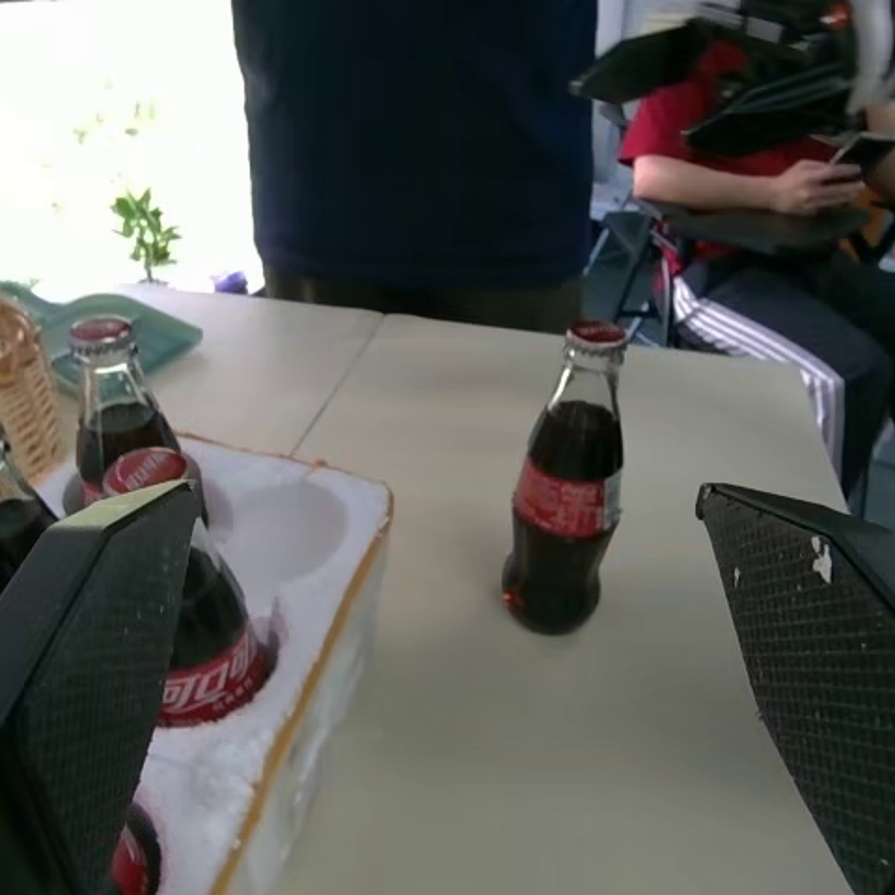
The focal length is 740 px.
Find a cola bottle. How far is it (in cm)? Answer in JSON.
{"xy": [565, 504], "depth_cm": 35.8}
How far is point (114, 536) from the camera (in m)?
0.076
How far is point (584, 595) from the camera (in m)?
0.397
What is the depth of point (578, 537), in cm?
36.7
